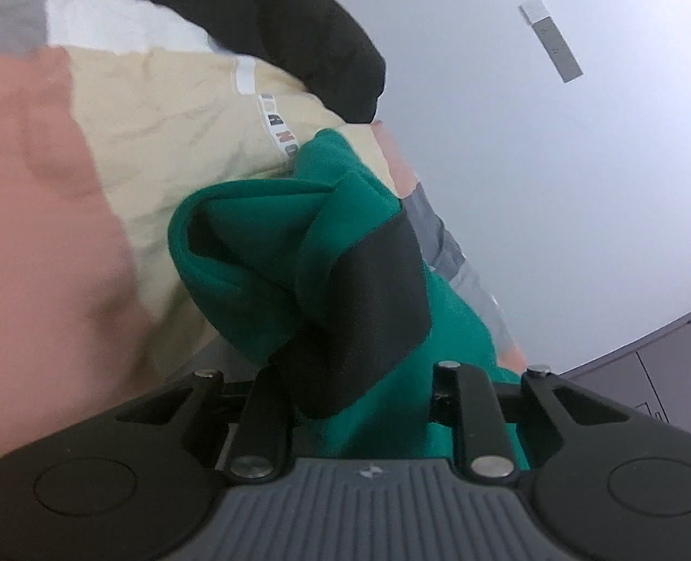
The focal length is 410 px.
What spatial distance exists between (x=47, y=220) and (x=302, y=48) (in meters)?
0.37

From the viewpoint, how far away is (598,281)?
4.775ft

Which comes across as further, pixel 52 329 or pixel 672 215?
pixel 672 215

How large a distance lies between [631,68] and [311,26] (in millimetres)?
1346

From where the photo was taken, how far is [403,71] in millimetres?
1355

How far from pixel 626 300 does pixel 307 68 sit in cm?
162.7

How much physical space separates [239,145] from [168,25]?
0.15 m

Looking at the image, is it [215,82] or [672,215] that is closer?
[215,82]

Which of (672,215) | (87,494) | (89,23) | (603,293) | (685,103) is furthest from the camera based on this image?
(603,293)

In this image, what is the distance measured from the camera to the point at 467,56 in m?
1.26

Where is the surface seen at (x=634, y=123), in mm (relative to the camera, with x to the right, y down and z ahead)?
(1062, -573, 1156)

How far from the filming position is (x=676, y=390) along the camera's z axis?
1.18 meters

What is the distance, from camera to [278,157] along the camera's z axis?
0.36 metres

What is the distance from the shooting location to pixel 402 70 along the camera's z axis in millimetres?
1357

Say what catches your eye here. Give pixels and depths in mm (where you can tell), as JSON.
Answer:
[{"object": "cream bed cover", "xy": [167, 127], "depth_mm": 260}, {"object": "green garment", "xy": [276, 236]}, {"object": "black band", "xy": [374, 301]}]

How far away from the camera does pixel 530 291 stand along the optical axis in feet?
5.14

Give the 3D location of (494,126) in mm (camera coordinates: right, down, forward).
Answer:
(537, -558, 1342)

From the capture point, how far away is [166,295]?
0.718 ft
